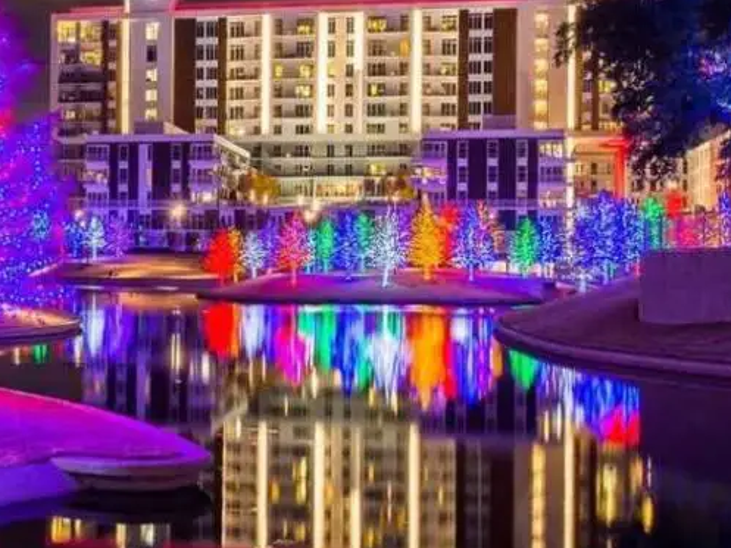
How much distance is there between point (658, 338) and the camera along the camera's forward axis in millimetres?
41397

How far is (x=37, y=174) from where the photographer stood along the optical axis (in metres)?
24.6

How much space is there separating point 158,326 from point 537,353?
1710 centimetres

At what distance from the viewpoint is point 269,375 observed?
35.6 meters

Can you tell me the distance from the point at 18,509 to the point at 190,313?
45843mm

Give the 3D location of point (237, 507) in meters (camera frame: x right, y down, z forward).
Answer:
(-1.82, 3.30, 18.23)

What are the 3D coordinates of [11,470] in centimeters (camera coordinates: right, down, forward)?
(-495, 278, 1761)

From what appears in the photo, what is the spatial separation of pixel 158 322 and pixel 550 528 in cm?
3973

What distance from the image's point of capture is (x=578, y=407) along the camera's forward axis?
30.2 metres

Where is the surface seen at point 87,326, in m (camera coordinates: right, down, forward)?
(-11.45, 2.22, 52.23)

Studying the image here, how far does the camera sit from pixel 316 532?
1700 cm

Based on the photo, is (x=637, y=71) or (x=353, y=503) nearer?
(x=353, y=503)

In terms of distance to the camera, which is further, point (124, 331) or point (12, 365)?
point (124, 331)

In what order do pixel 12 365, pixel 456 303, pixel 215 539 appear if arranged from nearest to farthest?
pixel 215 539 → pixel 12 365 → pixel 456 303

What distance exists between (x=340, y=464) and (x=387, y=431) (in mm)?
4149

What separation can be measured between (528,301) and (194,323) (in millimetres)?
24814

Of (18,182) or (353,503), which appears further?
(18,182)

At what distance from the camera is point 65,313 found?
54.8 meters

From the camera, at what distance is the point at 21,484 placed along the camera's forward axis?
17551 mm

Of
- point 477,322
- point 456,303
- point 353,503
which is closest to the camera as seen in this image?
point 353,503

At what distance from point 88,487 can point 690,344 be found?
985 inches

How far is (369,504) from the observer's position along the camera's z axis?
62.4 feet

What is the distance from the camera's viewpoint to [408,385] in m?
34.1
